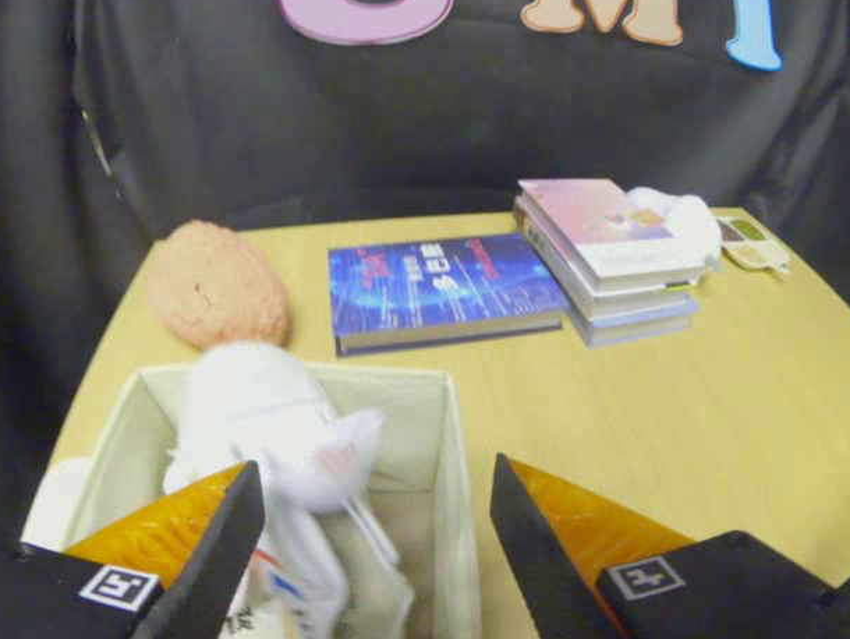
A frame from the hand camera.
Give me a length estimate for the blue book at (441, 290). About 26.1 centimetres.
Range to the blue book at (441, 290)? About 49.8 centimetres.
